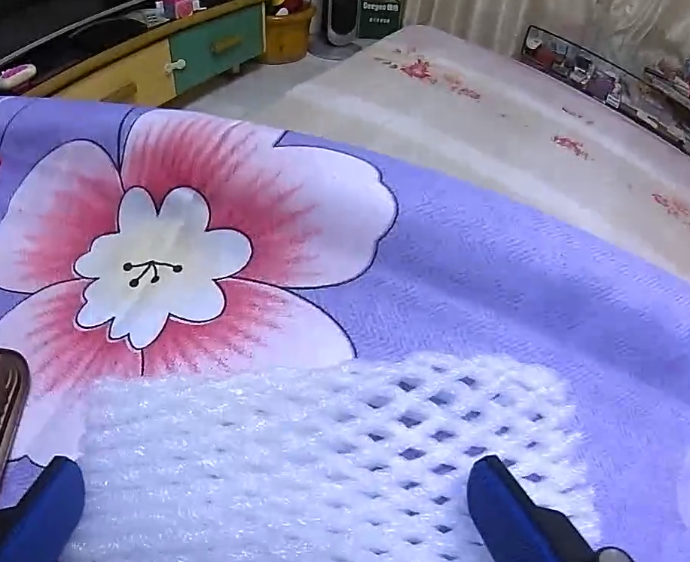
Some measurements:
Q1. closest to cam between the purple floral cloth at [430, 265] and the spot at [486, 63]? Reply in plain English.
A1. The purple floral cloth at [430, 265] is nearer.

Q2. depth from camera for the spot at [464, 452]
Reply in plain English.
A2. I'd say 11.2 centimetres.

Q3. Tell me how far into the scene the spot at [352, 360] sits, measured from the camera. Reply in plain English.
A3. 12.8 centimetres or so.

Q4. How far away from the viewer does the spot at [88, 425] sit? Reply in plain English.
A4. That's 11.3 centimetres.

